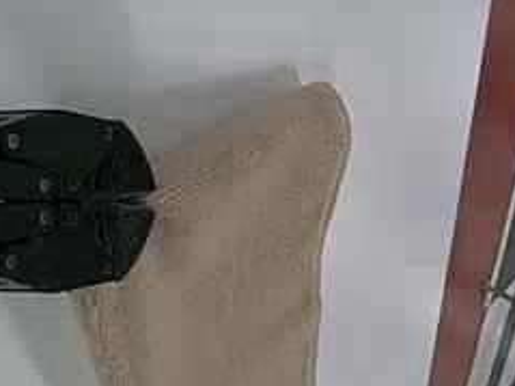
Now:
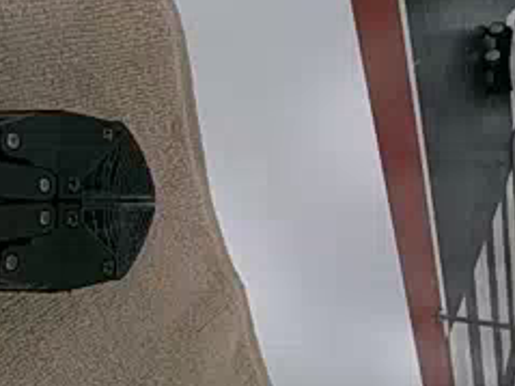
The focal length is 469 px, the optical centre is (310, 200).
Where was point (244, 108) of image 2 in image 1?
[349, 43]
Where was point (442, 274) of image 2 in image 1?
[505, 248]
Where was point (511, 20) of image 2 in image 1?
out of view
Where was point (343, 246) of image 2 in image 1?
[402, 194]
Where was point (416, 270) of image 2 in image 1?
[480, 235]
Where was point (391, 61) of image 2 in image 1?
out of view
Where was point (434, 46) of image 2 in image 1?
out of view
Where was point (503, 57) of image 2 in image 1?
out of view
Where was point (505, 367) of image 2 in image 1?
out of view
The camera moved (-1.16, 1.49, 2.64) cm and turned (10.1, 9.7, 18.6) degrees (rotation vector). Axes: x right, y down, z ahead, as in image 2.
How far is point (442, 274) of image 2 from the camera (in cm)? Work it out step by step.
Match in image 1: (505, 248)
Lens distortion: small
Corrected for the turn = (505, 248) rotated by (-10.1, -9.7, -18.6) degrees = (439, 276)
Shift in x = 439 - 442 = -3 px, too small to triangulate
Depth ≈ 363.0 cm
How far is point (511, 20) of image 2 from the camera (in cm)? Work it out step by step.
Match in image 1: out of view, so can't triangulate
Depth ≈ 627.6 cm
